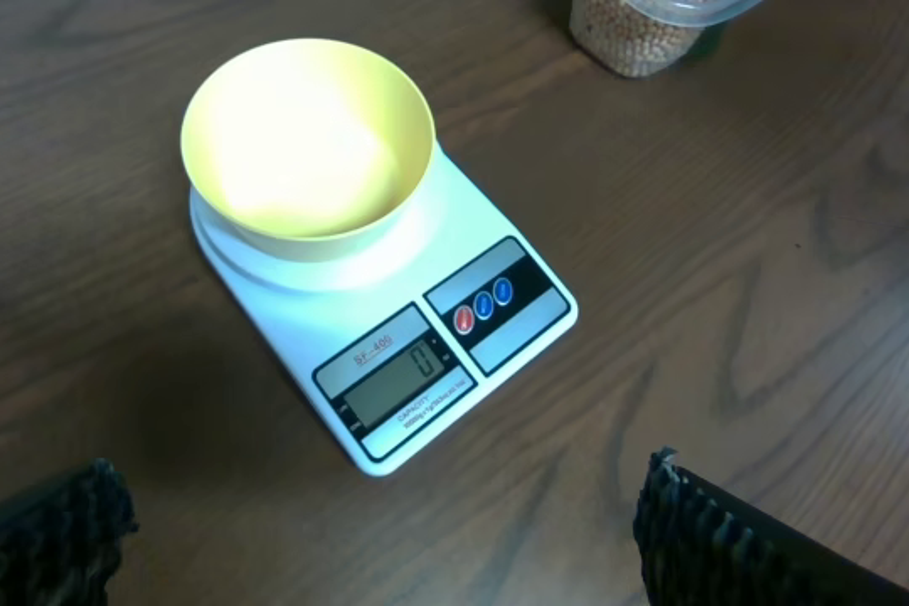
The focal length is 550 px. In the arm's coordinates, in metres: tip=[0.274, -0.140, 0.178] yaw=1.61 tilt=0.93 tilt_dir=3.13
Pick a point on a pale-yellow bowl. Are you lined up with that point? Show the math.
Pale-yellow bowl: pixel (307, 127)
Spot straight below the gripper: (357, 549)
Error right in the picture ~ -0.037 m
Error up in the picture ~ 0.213 m
Picture right, in the arm's axes = (cos(yaw), sin(yaw)) = (cos(1.61), sin(1.61)) = (-0.039, 0.999)
Picture up, in the arm's axes = (-sin(yaw), cos(yaw)) = (-0.999, -0.039)
Move = error right * picture right + error up * picture up = -0.037 * (-0.039, 0.999) + 0.213 * (-0.999, -0.039) = (-0.211, -0.045) m
Target = tip + move = (0.274, -0.140) + (-0.211, -0.045) = (0.063, -0.185) m
Length of the move = sqrt((-0.211)**2 + (-0.045)**2) = 0.216 m
Lined up (within 0.02 m)? 0.216 >= 0.02, so no
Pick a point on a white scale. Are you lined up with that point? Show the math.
White scale: pixel (404, 325)
Spot straight below the gripper: (357, 549)
Error right in the picture ~ 0.020 m
Error up in the picture ~ 0.107 m
Picture right, in the arm's axes = (cos(yaw), sin(yaw)) = (cos(1.61), sin(1.61)) = (-0.039, 0.999)
Picture up, in the arm's axes = (-sin(yaw), cos(yaw)) = (-0.999, -0.039)
Move = error right * picture right + error up * picture up = 0.020 * (-0.039, 0.999) + 0.107 * (-0.999, -0.039) = (-0.108, 0.016) m
Target = tip + move = (0.274, -0.140) + (-0.108, 0.016) = (0.166, -0.124) m
Length of the move = sqrt((-0.108)**2 + 0.016**2) = 0.109 m
Lined up (within 0.02 m)? 0.109 >= 0.02, so no
